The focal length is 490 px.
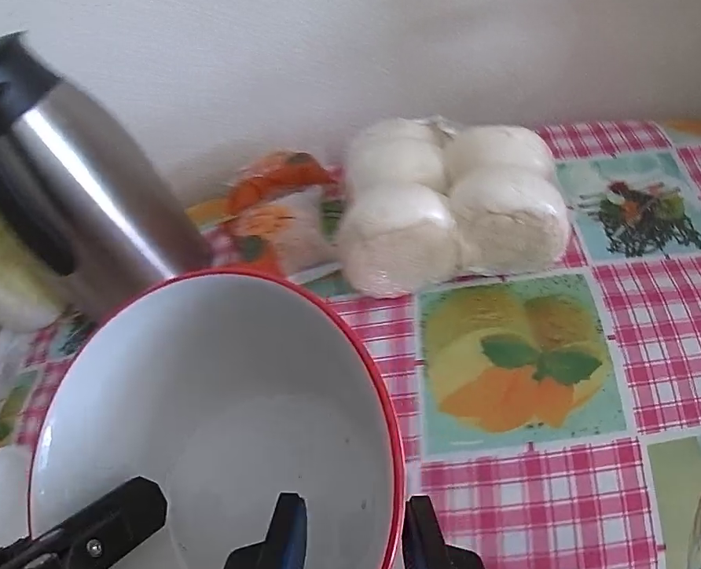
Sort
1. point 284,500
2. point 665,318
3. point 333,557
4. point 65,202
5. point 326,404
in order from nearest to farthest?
point 284,500 → point 333,557 → point 326,404 → point 665,318 → point 65,202

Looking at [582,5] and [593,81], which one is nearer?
[582,5]

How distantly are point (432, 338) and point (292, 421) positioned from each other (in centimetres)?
15.8

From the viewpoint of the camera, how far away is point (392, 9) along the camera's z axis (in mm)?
381

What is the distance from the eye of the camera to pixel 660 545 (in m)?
0.175

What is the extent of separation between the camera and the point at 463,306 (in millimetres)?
305

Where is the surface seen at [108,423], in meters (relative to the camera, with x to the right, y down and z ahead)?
(-0.079, 0.042, 0.138)

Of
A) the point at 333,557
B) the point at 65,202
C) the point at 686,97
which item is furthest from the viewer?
the point at 686,97

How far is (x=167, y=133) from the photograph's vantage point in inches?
18.47

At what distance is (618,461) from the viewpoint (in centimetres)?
21.2

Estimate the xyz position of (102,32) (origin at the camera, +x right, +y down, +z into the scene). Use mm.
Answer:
(-231, -256, 378)

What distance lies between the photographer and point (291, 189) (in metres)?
0.397

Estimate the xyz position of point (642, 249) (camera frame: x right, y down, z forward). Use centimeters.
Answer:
(20.3, -3.4, 29.6)

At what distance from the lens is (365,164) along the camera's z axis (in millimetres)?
325

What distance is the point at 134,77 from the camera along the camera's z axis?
1.373 ft

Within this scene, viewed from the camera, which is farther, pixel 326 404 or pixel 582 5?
pixel 582 5

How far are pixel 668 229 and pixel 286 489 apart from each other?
31.9 centimetres

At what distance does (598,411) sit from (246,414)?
0.617 feet

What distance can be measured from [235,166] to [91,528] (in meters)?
0.440

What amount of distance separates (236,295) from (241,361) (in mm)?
28

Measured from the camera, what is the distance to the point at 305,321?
0.421 ft

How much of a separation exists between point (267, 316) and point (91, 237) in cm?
25.2

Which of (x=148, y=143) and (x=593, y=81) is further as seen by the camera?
(x=148, y=143)
